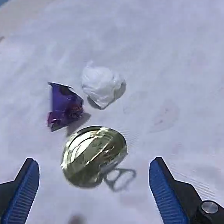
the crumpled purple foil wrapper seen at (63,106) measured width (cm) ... 3.1
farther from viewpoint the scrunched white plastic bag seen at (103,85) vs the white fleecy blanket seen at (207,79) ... scrunched white plastic bag
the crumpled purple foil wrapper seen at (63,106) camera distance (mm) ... 213
